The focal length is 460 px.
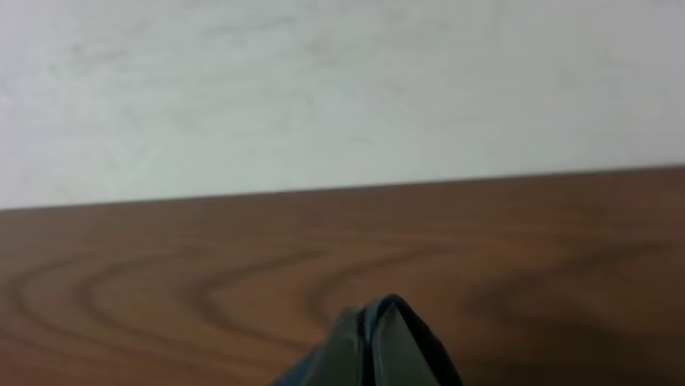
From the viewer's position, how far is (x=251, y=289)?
1.056 feet

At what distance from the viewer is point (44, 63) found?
36.9 centimetres

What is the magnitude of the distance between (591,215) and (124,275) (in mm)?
346

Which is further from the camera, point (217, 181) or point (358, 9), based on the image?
point (217, 181)

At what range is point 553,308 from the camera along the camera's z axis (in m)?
0.238

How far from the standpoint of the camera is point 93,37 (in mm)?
338

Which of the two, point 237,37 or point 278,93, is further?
point 278,93

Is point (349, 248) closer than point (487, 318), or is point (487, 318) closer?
point (487, 318)

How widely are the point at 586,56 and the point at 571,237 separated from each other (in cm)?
10.4

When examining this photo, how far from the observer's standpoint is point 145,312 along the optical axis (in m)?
0.339

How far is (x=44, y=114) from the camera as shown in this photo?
0.411 m

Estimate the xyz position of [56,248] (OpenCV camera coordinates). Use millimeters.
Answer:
(-269, 52, 448)

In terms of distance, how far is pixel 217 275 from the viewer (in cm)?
34.4

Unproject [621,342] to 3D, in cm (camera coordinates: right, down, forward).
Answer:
(13.2, 7.1, 21.3)

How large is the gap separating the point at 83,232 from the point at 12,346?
4.79 inches

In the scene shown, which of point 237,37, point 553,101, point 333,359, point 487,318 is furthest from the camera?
point 237,37

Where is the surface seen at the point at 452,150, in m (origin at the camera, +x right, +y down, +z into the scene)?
(0.076, -0.030, 0.314)

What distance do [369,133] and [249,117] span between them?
0.092 m

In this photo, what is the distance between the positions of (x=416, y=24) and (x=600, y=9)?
97mm

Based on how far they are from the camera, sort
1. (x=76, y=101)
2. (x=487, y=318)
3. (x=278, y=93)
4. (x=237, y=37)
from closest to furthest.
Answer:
(x=487, y=318) < (x=237, y=37) < (x=278, y=93) < (x=76, y=101)

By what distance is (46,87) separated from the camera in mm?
387

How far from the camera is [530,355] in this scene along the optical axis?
0.224 meters

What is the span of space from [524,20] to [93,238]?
40.7 centimetres
